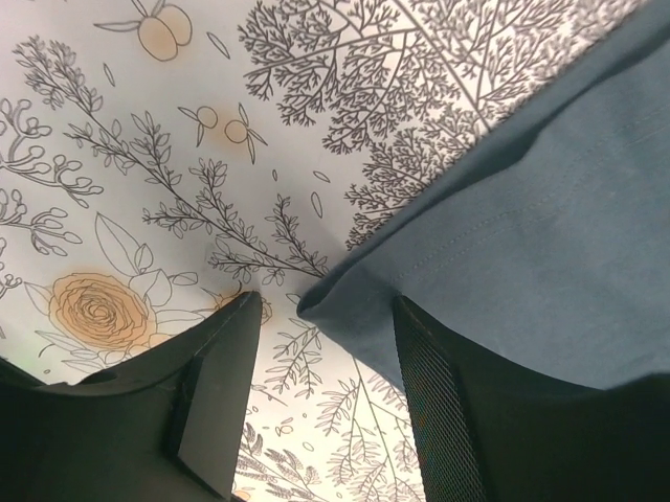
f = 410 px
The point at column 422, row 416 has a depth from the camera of 10.2 cm.
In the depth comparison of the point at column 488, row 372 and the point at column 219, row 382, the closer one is the point at column 488, row 372.
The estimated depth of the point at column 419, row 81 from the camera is 11.2 cm.
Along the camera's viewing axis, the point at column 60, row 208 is 13.4 cm out.
